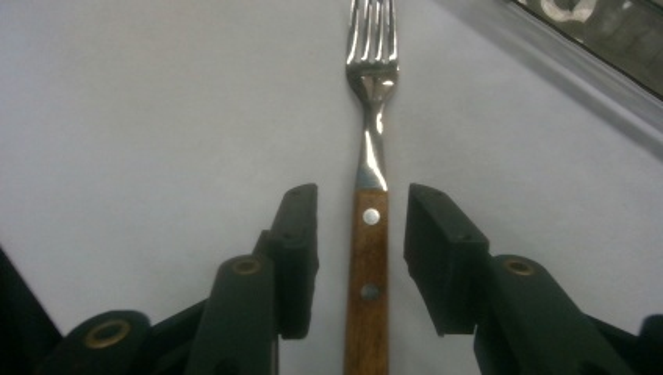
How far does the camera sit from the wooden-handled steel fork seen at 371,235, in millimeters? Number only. 111
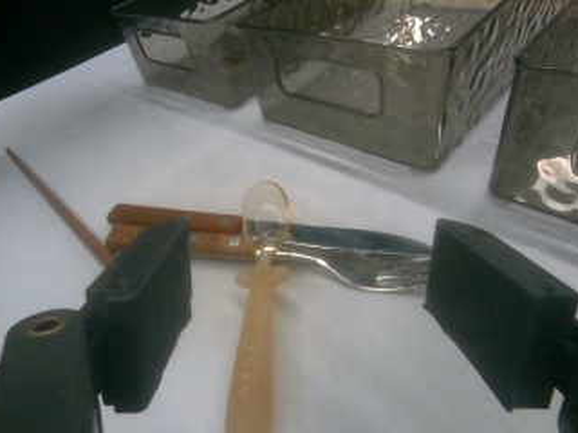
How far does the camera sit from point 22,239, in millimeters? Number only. 266
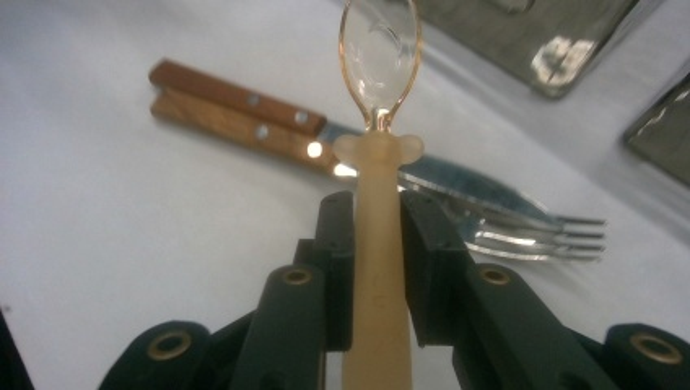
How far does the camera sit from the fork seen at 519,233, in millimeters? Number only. 143
